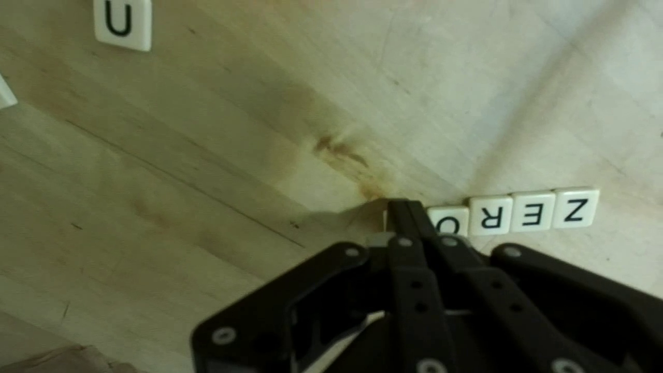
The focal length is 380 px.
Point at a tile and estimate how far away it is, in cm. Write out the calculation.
Pixel: (123, 16)
Opposite edges: (95, 25), (152, 25)
Span in pixels = 152 - 95 = 57 px
True span ≈ 2.0 cm
Distance from the camera = focal length × true span / span in pixels = 380 × 2.0 / 57 = 13.3 cm
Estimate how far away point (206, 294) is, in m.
0.195
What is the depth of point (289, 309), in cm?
9.4
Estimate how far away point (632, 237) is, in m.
0.182
